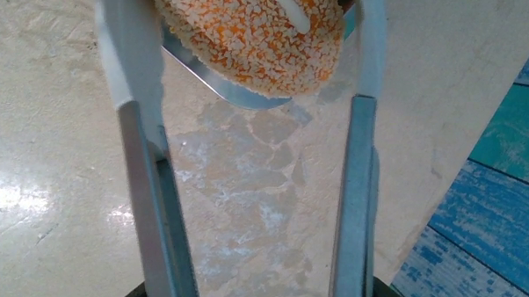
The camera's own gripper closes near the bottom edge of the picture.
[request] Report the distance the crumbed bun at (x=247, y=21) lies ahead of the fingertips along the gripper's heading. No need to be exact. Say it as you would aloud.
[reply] Seven centimetres.
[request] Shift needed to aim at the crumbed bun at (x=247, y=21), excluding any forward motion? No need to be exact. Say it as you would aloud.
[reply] One centimetre to the left, seven centimetres up.
